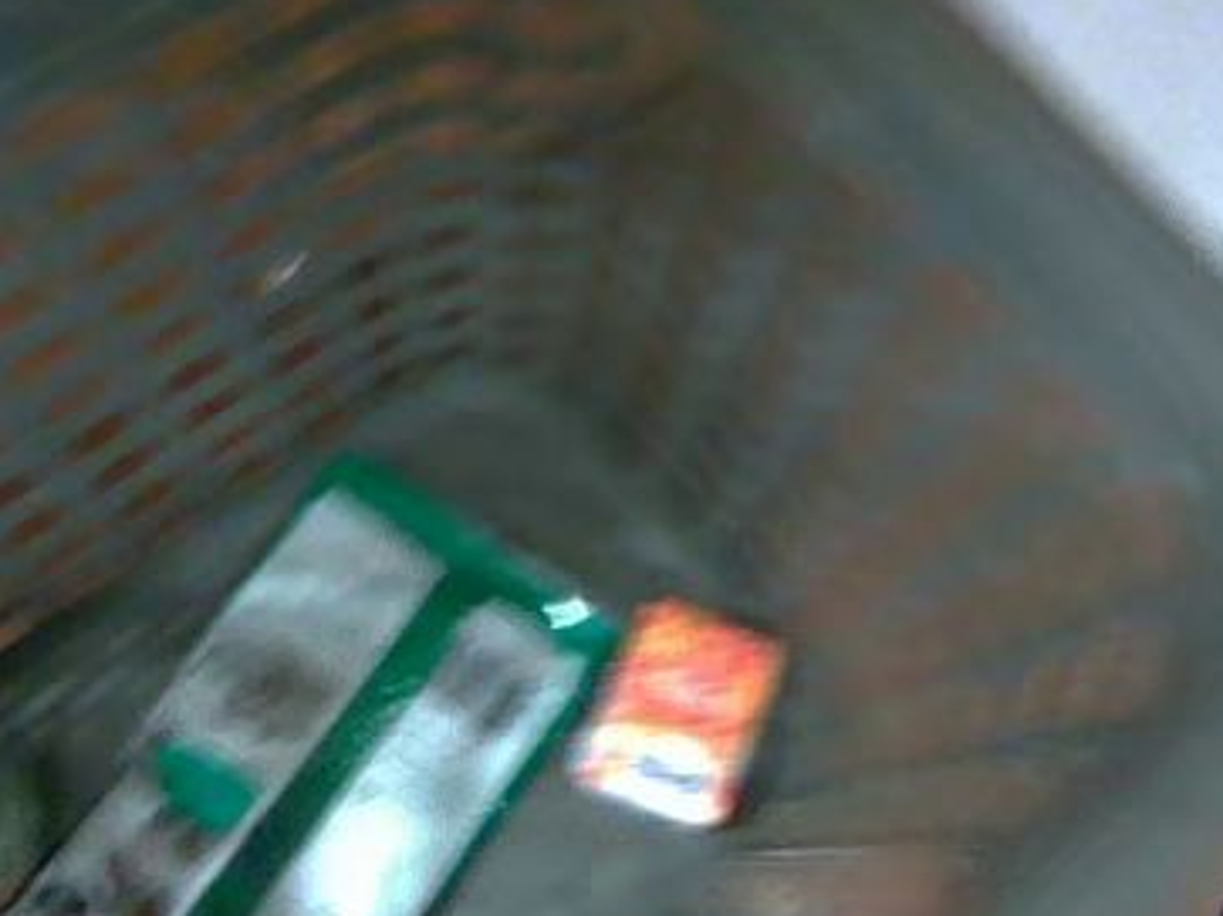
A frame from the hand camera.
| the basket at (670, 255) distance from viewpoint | 34.0 centimetres. |
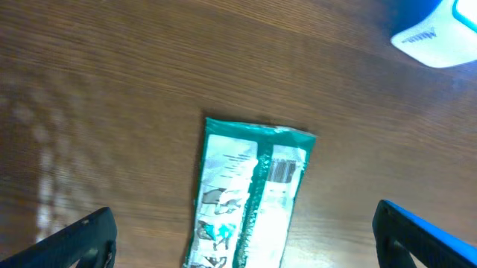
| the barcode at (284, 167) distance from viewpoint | 30.7 centimetres. |
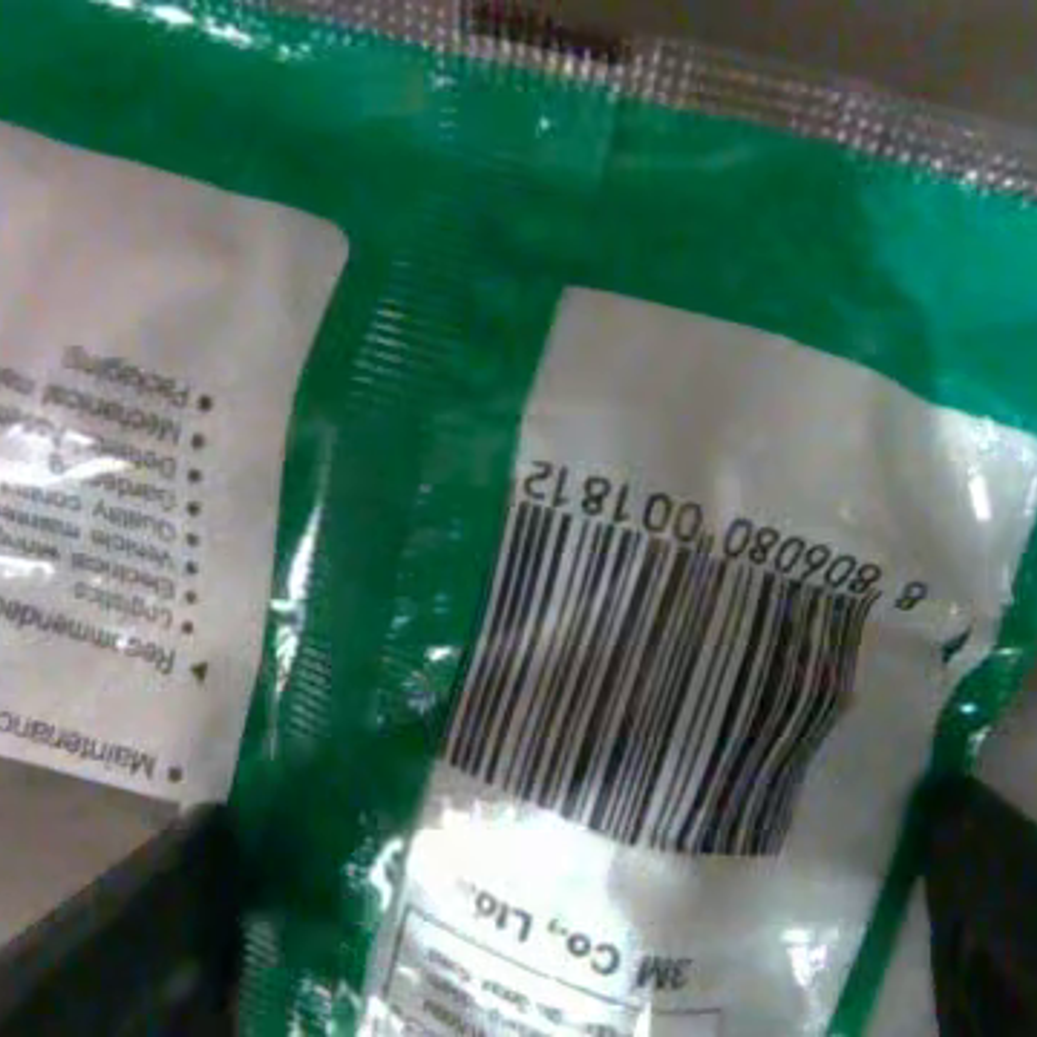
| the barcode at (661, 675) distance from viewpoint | 8.3 centimetres. |
